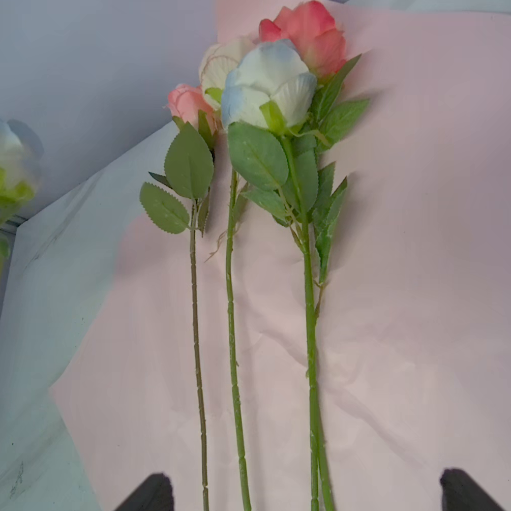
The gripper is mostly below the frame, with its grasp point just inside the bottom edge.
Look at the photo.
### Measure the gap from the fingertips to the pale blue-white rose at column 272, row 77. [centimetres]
25 centimetres

